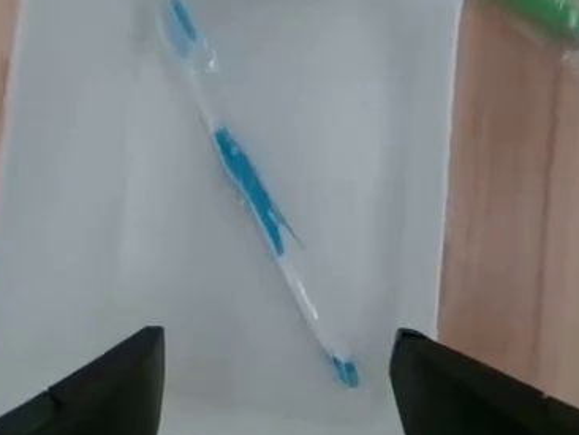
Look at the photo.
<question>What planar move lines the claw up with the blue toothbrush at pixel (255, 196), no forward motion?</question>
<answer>0 mm to the left and 5 mm up</answer>
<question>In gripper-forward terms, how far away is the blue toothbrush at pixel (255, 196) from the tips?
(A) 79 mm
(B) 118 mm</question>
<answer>(B)</answer>
